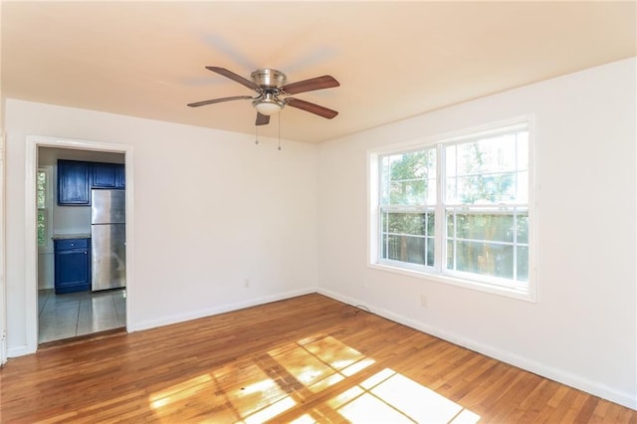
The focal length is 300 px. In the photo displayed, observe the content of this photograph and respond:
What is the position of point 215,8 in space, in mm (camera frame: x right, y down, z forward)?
(-556, -1099, 1602)

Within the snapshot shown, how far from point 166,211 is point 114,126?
43.9 inches

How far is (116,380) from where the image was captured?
8.23 ft

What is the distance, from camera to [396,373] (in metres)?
2.60

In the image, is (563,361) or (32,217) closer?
(563,361)

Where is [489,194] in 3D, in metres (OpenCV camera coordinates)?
(1.75, -0.18, 3.04)

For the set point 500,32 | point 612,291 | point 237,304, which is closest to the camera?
point 500,32

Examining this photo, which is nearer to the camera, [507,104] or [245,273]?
[507,104]

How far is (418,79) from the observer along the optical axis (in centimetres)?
251

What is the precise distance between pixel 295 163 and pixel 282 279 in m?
1.89

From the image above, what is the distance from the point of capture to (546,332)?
2.55m

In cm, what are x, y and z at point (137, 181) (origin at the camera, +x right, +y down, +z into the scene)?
(-218, -37, 358)

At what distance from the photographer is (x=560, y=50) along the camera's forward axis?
80.7 inches

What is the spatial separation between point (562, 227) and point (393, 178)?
1.98 meters

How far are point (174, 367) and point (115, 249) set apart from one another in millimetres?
3565

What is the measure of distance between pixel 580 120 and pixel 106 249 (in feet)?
21.8

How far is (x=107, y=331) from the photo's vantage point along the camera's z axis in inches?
138

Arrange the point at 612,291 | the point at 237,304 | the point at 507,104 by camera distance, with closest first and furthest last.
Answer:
the point at 612,291
the point at 507,104
the point at 237,304

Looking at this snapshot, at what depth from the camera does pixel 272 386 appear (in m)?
2.42

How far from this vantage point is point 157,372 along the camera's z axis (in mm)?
2635

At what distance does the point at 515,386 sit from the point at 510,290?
0.81 m

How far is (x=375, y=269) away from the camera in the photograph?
4109 millimetres

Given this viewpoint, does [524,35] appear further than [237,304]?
No
